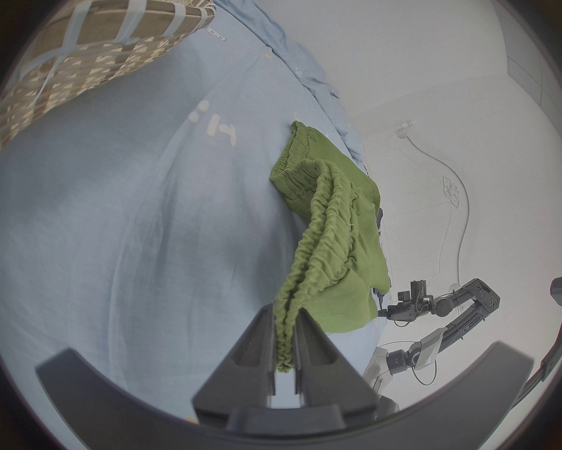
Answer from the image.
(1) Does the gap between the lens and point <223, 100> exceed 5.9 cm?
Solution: yes
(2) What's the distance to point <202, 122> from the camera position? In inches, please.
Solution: around 4.2 in
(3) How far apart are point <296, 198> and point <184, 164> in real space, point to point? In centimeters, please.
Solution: around 11.1 cm
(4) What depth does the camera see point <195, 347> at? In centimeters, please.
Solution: around 7.1 cm
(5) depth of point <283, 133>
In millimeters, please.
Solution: around 216 mm
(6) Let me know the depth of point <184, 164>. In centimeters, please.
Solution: around 9.3 cm
